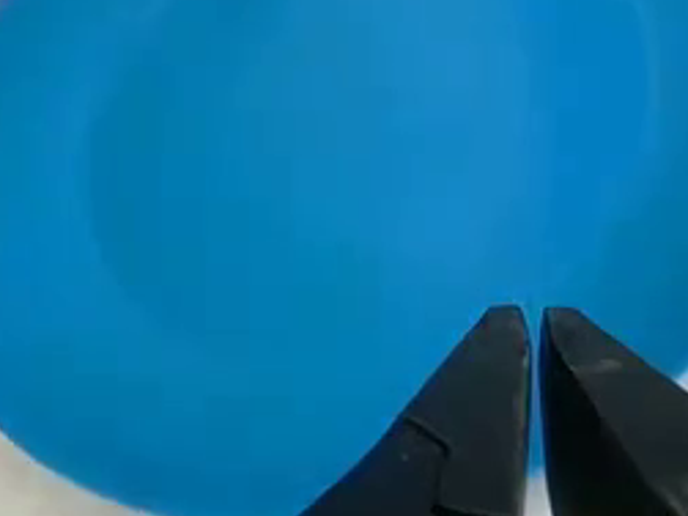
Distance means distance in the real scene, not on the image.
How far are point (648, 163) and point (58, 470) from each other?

My estimate is 15.2 centimetres.

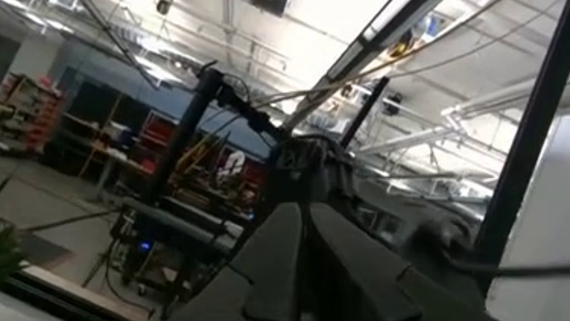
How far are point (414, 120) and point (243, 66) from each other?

My estimate is 183.8 centimetres.

